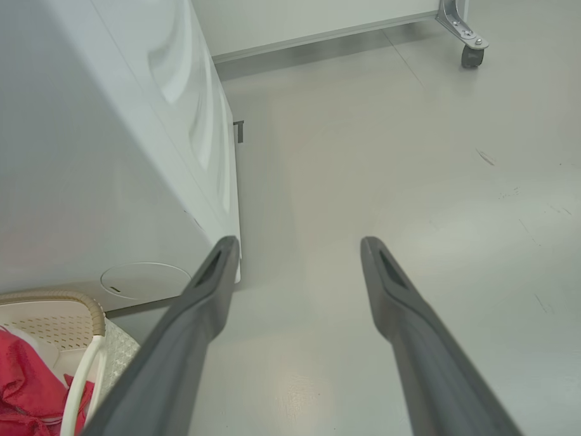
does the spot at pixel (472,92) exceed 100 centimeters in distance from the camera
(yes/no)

no

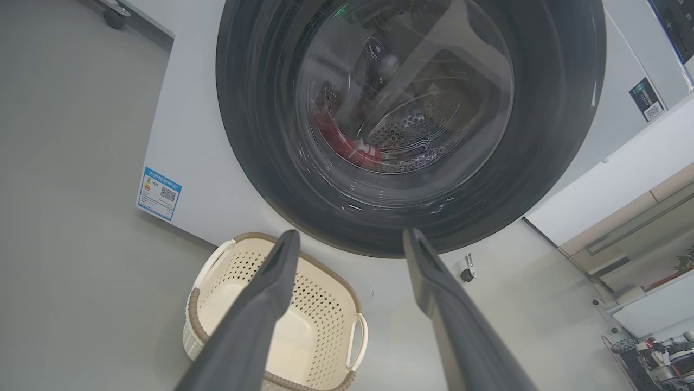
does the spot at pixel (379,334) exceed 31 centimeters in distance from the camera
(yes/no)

yes

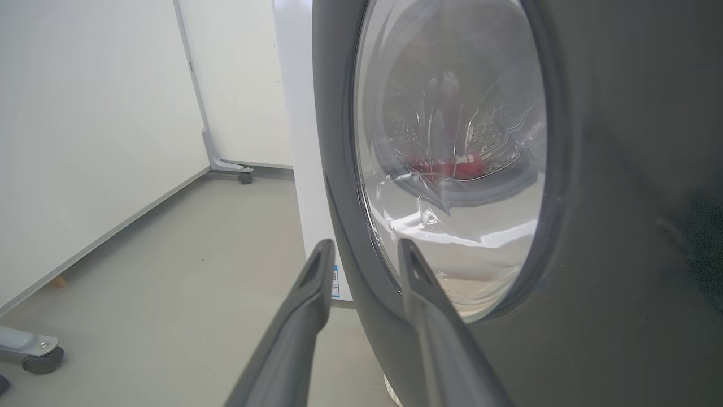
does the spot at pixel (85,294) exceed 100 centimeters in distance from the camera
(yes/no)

no

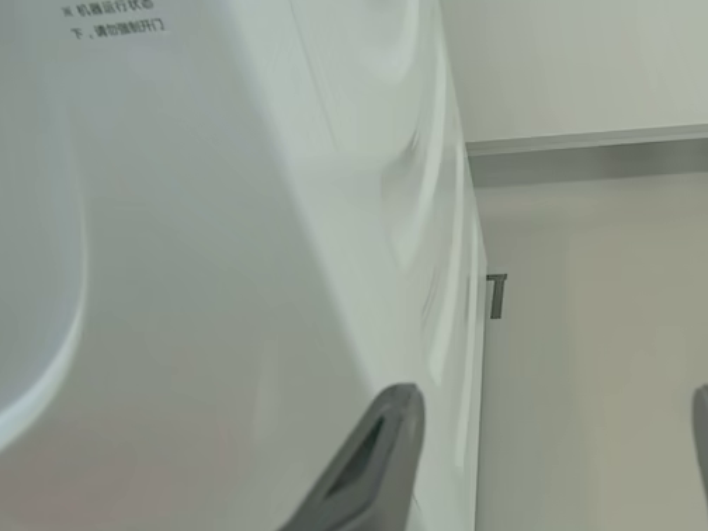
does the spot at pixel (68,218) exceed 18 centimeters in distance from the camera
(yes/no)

yes

